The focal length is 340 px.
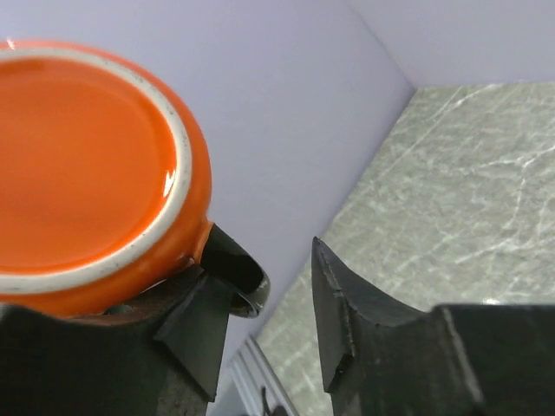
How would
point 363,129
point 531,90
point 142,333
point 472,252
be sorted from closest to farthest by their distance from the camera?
point 142,333
point 472,252
point 531,90
point 363,129

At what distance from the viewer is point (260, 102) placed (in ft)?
2.21

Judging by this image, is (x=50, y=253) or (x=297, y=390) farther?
(x=297, y=390)

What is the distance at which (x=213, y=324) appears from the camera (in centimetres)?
10.5

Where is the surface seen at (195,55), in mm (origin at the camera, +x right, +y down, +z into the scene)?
(-158, -268, 603)

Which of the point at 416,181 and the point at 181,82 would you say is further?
the point at 416,181

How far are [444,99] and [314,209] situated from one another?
0.36 m

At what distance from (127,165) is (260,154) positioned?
0.61 meters

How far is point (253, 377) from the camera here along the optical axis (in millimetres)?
726

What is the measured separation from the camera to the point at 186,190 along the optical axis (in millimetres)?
93

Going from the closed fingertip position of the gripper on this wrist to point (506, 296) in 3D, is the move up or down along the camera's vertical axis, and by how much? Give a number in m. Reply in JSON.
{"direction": "down", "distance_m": 0.102}

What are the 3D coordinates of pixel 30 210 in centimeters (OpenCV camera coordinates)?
(-6.3, 0.1, 8.3)

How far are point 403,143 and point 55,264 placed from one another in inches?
29.42

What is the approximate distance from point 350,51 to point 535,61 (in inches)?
13.23

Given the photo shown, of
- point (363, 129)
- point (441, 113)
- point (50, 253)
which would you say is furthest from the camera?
point (363, 129)

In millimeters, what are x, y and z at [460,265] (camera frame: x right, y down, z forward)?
(267, 90, 514)

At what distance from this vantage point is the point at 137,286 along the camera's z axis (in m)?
0.09

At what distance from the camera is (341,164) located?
30.89 inches

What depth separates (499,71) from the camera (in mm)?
606

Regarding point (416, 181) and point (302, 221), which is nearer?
point (416, 181)

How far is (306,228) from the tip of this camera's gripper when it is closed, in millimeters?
641

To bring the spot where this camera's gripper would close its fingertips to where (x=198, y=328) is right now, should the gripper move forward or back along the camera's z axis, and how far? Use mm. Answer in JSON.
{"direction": "back", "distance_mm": 61}

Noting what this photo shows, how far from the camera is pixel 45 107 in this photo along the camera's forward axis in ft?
0.30

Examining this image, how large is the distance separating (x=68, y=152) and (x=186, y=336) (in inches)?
2.28

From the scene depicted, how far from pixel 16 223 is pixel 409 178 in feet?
2.22

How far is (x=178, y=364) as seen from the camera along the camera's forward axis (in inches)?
2.86

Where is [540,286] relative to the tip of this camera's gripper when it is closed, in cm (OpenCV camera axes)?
(32.8, 8.3, 27.4)
